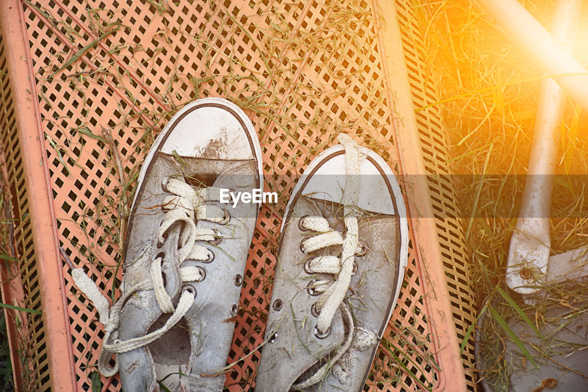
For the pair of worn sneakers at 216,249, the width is 0.248 m.
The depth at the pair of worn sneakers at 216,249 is 0.442 m.
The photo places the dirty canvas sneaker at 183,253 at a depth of 0.432 m.
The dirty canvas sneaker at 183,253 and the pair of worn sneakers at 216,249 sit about 0.027 m from each other.
